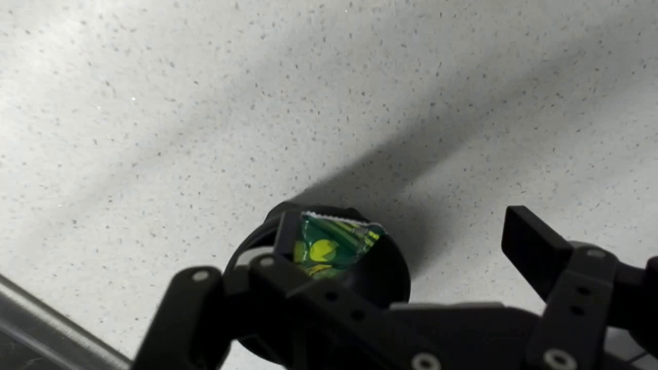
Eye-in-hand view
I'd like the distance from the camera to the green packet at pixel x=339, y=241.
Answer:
20.0 cm
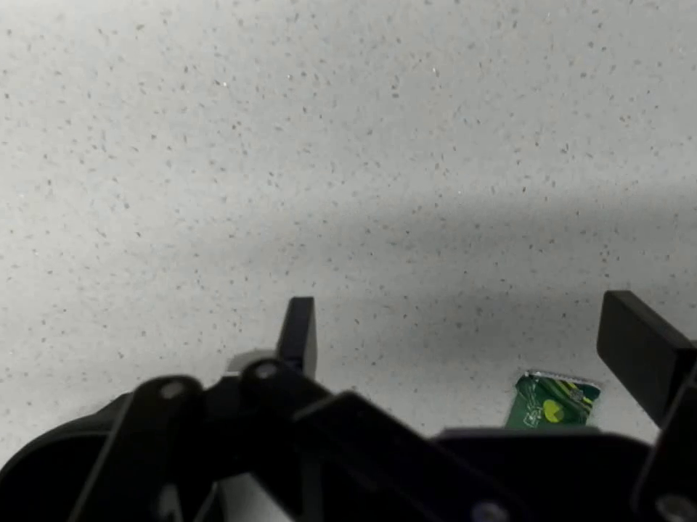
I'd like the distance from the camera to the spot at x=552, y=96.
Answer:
28.2 cm
